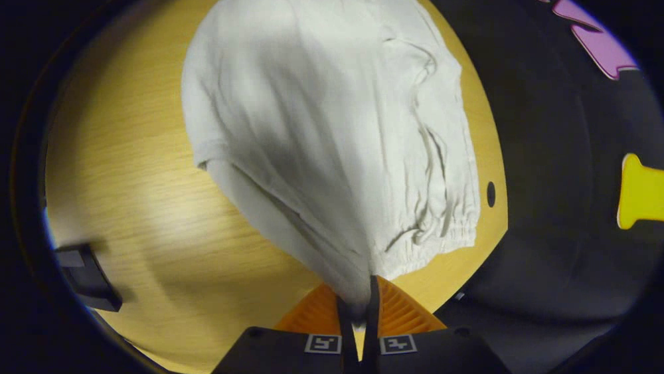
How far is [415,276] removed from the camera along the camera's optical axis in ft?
0.683

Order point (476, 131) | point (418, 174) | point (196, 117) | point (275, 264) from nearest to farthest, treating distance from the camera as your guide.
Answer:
point (196, 117), point (275, 264), point (418, 174), point (476, 131)

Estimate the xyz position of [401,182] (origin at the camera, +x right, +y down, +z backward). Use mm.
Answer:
(61, -5, -180)

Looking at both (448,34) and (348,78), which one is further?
(448,34)

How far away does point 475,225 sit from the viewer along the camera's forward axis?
237mm

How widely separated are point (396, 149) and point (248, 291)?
17.5cm

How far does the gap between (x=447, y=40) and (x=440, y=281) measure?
1.882 ft

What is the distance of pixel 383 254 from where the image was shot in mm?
168

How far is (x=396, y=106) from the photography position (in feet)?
0.607

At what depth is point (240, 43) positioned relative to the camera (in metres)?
0.101

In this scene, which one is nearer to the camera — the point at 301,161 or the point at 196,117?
the point at 196,117

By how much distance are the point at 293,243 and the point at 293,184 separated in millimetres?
42

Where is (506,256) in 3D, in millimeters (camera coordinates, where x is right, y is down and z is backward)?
(457, 215, -396)

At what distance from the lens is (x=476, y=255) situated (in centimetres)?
30.1

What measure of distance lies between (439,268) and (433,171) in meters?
0.146

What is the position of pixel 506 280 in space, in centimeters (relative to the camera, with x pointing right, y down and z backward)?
(45.9, 29.3, -37.1)

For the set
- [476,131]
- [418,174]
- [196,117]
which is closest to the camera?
[196,117]

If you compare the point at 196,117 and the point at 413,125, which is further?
the point at 413,125

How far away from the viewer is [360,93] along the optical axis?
0.160 metres

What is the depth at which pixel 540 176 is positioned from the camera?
0.310m

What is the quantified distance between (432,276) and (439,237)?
0.237 feet

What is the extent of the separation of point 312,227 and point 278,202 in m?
0.028

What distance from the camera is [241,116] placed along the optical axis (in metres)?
0.112
